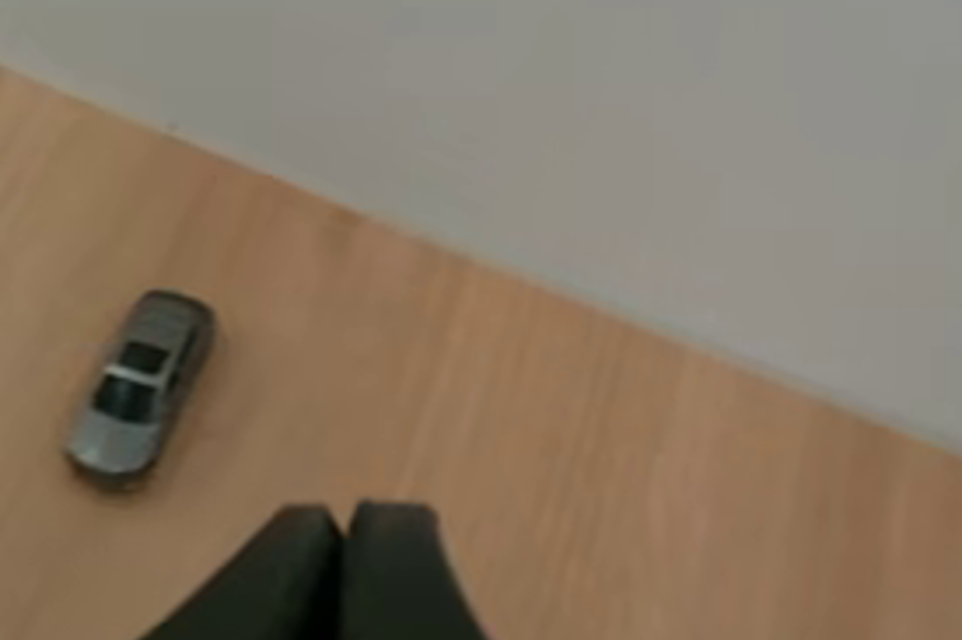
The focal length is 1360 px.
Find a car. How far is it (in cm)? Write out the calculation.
Position in the image: (127, 421)
Edges: (96, 484), (188, 299)
Size in the image = sqrt((188 - 96)**2 + (484 - 299)**2) = 207 px
Physical size ~ 6.3 cm
Depth = focal length * physical size / size in the image = 1360 * 6.3 / 207 = 41.4 cm
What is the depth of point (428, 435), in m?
0.45
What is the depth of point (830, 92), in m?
0.39
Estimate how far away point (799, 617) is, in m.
0.44
